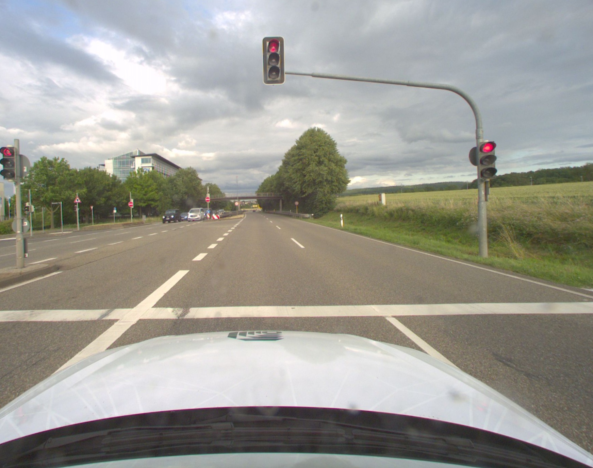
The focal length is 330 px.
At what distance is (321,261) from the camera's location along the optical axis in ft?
31.5

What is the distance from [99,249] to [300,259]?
878 centimetres

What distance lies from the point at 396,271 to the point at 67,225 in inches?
2115

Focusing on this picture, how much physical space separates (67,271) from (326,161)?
142 feet

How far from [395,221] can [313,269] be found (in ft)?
59.6

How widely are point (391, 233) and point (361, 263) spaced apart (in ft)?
35.7

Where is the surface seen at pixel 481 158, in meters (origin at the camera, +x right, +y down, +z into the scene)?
(5.43, -2.26, 10.57)

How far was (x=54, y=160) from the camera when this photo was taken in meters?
45.7

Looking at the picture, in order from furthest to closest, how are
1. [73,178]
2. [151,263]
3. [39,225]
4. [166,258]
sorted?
[39,225], [73,178], [166,258], [151,263]

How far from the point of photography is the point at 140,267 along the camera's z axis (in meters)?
8.55

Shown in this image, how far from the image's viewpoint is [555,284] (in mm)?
7074

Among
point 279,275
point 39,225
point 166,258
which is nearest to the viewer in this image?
point 279,275

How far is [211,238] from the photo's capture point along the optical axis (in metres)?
16.9

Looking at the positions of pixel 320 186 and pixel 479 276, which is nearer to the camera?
pixel 479 276

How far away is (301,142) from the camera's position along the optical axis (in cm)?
4777

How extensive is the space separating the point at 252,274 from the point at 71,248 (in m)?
11.6

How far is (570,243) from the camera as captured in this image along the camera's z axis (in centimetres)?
1172

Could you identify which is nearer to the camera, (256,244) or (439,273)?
(439,273)

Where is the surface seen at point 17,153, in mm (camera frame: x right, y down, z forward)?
(-7085, -2006, 7351)

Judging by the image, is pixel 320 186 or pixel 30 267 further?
pixel 320 186

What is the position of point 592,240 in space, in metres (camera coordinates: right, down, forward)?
(8.61, 0.13, 11.16)

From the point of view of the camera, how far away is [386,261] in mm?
9618

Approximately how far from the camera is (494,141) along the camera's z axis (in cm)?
1045
